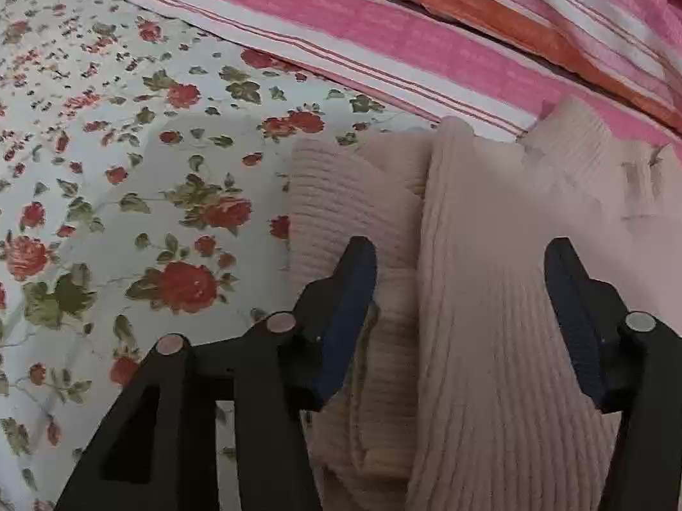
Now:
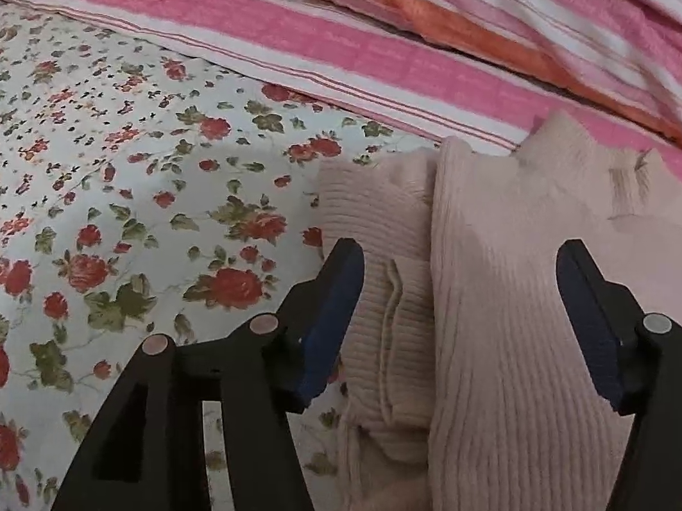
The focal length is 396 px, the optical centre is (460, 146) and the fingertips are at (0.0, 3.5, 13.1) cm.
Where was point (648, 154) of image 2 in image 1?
[664, 150]
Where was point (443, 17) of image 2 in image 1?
out of view
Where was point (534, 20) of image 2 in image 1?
out of view
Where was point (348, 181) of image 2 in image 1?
[327, 164]
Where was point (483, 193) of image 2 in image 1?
[484, 182]
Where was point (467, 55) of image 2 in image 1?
[472, 29]
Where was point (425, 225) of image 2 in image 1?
[414, 217]
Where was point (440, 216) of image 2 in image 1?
[434, 206]
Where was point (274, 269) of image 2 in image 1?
[233, 266]
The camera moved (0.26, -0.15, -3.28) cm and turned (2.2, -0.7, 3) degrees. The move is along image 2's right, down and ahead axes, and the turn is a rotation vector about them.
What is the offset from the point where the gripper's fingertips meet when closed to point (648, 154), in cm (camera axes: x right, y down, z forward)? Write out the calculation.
In image 1: (664, 150)
Lens distortion: too large to triangulate
Depth ≈ 32.8 cm
Right of the camera ≈ 16.9 cm
Down from the camera ≈ 0.7 cm
Offset = (right, down, depth) - fingertips = (16.9, 0.7, 32.8) - (0.0, 3.5, 13.1) = (16.9, -2.8, 19.7) cm
Between the fingers? no
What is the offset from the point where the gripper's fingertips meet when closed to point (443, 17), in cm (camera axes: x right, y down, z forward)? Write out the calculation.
In image 1: out of view, so can't triangulate
Depth ≈ 32.1 cm
Right of the camera ≈ -1.5 cm
Down from the camera ≈ -10.9 cm
Offset = (right, down, depth) - fingertips = (-1.5, -10.9, 32.1) - (0.0, 3.5, 13.1) = (-1.5, -14.4, 19.0) cm
Between the fingers? no
